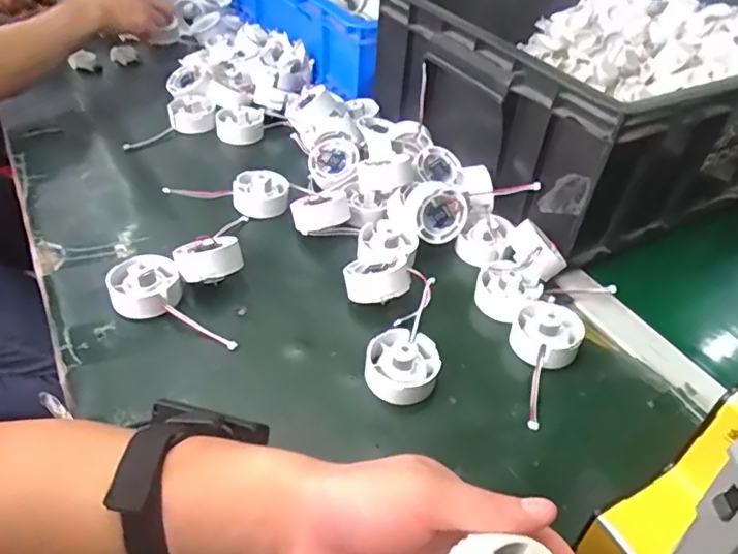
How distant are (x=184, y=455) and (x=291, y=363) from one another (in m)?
0.153

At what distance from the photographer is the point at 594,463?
1.319ft

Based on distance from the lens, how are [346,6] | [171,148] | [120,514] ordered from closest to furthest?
[120,514] < [171,148] < [346,6]

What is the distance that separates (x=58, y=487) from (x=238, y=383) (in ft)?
0.512

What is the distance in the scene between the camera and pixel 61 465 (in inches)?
11.91

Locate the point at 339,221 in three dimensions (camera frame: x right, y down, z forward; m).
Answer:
(-0.028, -0.052, 0.550)

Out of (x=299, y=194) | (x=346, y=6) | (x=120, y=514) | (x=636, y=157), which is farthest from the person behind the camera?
(x=346, y=6)

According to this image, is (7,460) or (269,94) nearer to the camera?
(7,460)

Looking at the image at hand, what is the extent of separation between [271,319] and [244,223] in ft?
0.451

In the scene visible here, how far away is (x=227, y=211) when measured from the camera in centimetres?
60.2

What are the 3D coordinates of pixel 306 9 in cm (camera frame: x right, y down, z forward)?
(-8.2, -35.0, 76.8)

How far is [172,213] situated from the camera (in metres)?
0.583

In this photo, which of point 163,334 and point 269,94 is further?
point 269,94

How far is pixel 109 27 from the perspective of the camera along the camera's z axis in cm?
81.1

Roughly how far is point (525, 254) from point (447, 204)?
3.34 inches

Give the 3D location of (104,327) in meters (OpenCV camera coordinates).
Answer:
(-0.209, 0.040, 0.463)

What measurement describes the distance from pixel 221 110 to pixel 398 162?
261 mm

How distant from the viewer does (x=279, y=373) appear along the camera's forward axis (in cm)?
44.6

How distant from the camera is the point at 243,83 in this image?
2.471 feet

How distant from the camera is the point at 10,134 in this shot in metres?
0.662

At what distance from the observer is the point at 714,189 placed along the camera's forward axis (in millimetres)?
643

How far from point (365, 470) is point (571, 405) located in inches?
8.75

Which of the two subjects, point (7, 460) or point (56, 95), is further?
point (56, 95)
